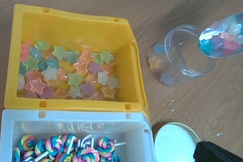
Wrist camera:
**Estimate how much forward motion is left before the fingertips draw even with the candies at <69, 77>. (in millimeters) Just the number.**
206

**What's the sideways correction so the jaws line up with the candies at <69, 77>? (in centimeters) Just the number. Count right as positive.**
-2.9

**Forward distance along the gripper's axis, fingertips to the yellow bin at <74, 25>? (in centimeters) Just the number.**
20.5

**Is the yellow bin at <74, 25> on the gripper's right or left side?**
left

